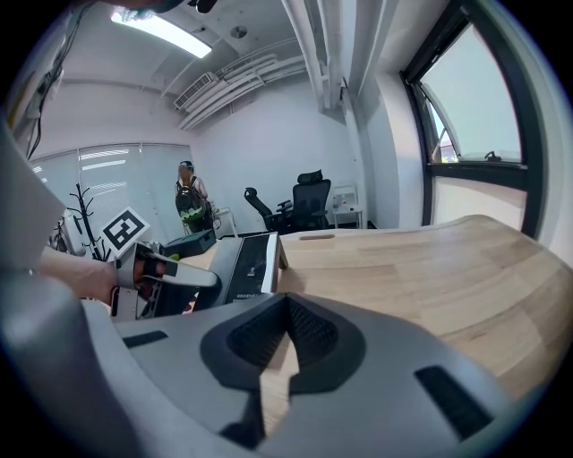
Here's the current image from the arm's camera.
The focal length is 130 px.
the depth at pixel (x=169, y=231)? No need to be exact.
2.0 meters.

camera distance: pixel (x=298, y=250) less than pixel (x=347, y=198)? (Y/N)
Y.

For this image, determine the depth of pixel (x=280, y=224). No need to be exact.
1.8 meters.

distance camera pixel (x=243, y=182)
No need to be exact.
2.5 meters.

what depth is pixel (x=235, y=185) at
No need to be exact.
2.5 meters.

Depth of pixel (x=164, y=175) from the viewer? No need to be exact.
1.9 meters.

